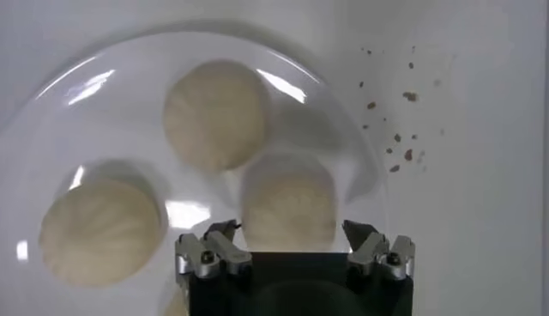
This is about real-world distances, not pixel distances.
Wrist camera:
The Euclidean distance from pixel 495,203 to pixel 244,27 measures 29.7 cm.
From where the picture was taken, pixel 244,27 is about 24.5 cm away.
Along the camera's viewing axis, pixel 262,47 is 22.3 cm out.
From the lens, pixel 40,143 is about 21.1 cm away.
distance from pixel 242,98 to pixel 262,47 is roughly 4.3 cm
